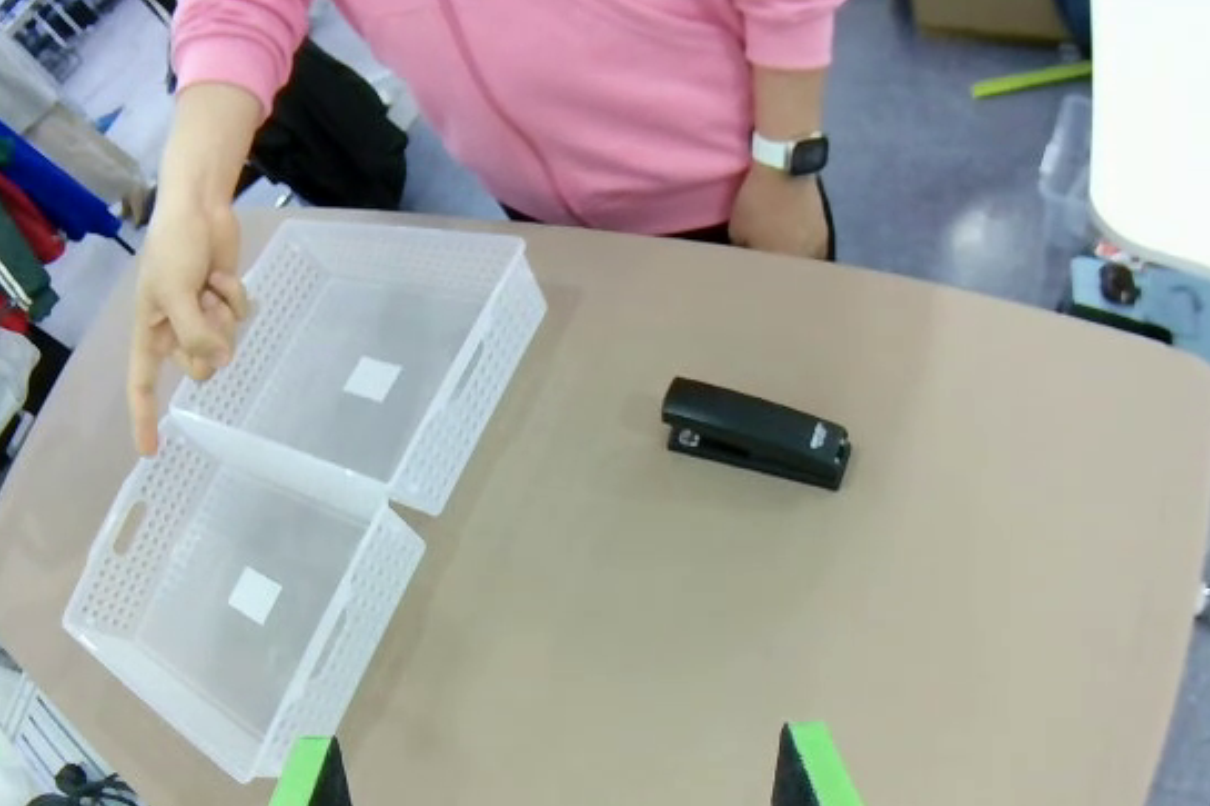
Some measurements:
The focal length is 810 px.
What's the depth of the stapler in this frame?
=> 467 mm.
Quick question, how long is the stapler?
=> 116 mm.
